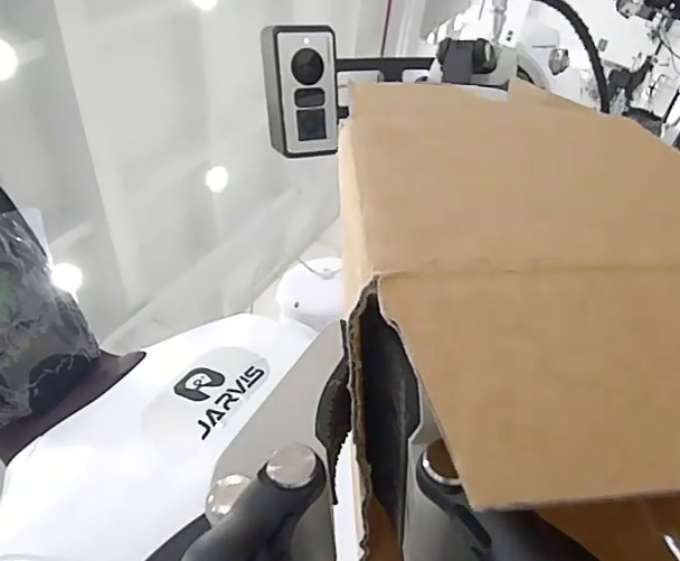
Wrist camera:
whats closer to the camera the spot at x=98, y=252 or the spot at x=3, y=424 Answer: spot at x=3, y=424
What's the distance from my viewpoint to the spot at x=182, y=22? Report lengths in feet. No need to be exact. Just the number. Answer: 14
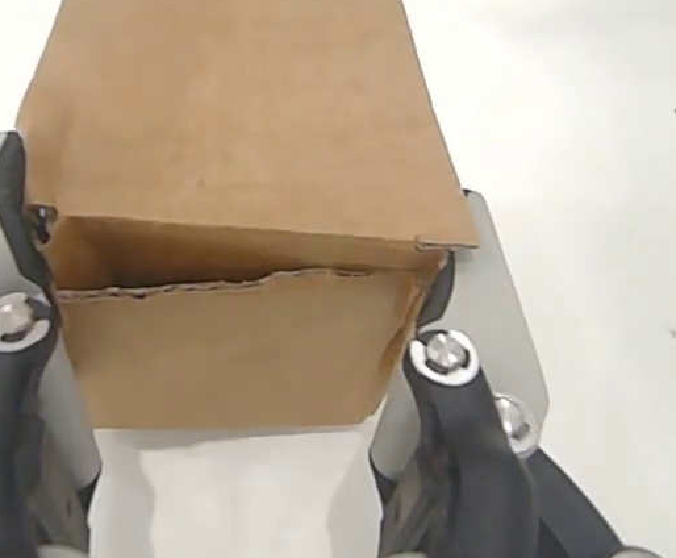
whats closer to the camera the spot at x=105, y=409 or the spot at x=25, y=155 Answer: spot at x=25, y=155
